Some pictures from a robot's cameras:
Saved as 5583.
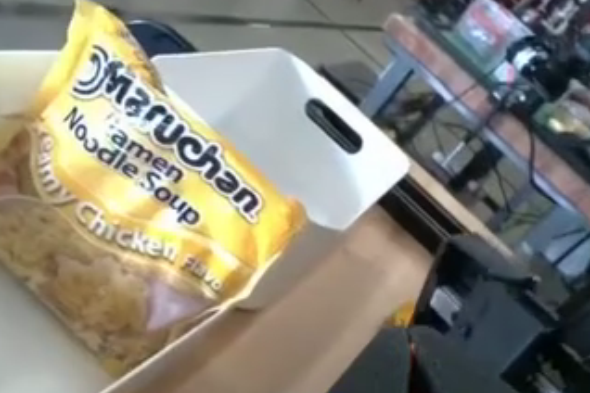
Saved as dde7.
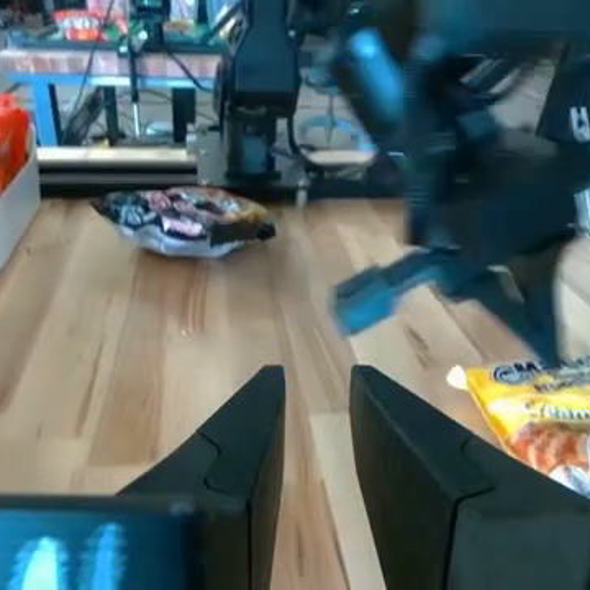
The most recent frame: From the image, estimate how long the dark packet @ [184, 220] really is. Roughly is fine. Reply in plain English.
Around 6 in long.
